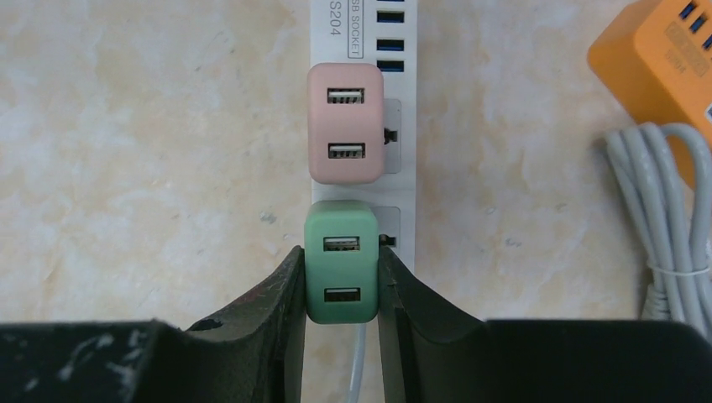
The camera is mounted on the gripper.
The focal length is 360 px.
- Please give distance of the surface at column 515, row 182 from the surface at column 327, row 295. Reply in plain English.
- Somewhere around 14.2 cm.
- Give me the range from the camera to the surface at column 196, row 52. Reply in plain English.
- 18.1 cm, roughly.
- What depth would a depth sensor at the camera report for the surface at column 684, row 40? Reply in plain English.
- That's 18.9 cm.
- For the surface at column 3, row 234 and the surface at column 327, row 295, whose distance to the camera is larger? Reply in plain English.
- The surface at column 3, row 234 is farther.
